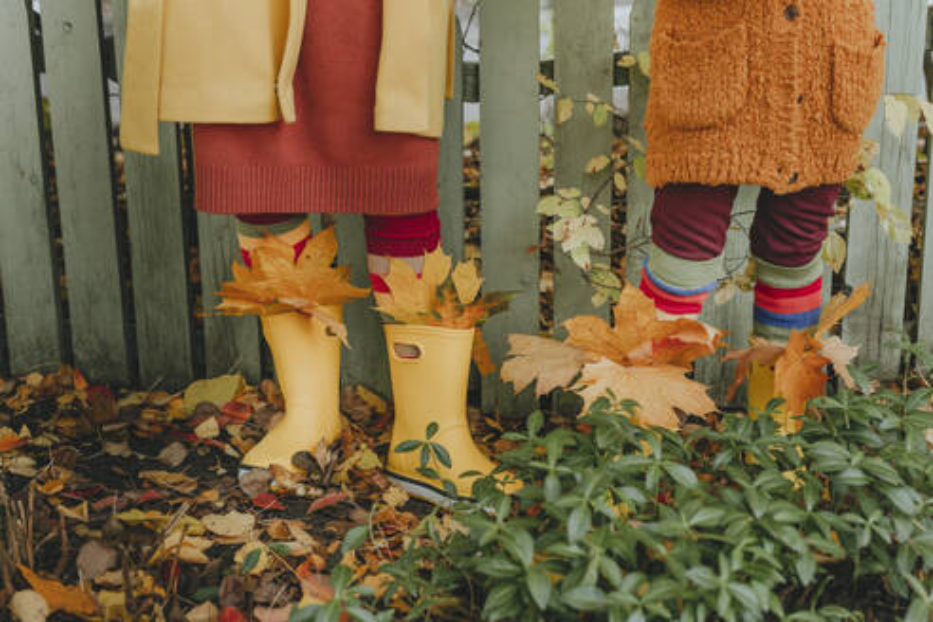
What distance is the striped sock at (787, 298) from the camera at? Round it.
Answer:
5ft
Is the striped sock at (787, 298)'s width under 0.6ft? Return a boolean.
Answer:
true
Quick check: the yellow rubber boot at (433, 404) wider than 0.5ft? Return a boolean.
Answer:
false
